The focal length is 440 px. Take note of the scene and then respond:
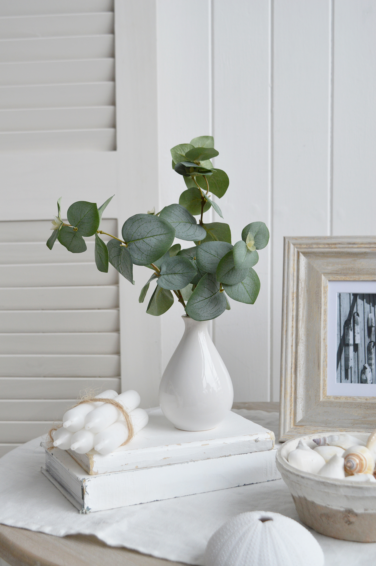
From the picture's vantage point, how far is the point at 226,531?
0.42m

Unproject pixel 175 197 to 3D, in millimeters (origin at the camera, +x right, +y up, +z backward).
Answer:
(-29, 201, -1028)

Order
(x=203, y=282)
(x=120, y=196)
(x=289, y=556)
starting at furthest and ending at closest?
(x=120, y=196), (x=203, y=282), (x=289, y=556)

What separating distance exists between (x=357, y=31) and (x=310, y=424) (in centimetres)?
86

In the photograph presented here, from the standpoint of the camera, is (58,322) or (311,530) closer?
(311,530)

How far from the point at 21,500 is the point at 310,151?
0.88 metres

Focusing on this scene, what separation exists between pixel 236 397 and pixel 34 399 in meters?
0.47

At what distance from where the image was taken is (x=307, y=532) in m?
0.43

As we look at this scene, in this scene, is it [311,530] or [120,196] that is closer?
[311,530]

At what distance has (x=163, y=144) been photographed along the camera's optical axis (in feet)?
3.37

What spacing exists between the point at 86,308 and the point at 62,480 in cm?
46

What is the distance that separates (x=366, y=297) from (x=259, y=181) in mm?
397

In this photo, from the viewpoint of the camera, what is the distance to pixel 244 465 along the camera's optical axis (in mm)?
622

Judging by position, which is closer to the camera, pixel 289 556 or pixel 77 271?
pixel 289 556

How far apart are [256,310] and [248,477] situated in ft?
1.52

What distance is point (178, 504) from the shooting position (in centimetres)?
57

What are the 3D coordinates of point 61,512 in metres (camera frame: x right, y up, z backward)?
(-0.16, -0.28, -0.54)

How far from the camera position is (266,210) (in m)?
1.03

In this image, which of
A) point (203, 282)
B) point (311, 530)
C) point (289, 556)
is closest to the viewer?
point (289, 556)

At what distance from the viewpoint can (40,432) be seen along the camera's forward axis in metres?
1.00

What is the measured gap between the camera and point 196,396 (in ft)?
2.05

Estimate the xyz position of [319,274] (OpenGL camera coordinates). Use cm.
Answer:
(23, 1, -77)

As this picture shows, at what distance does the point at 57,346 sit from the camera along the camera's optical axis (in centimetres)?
100
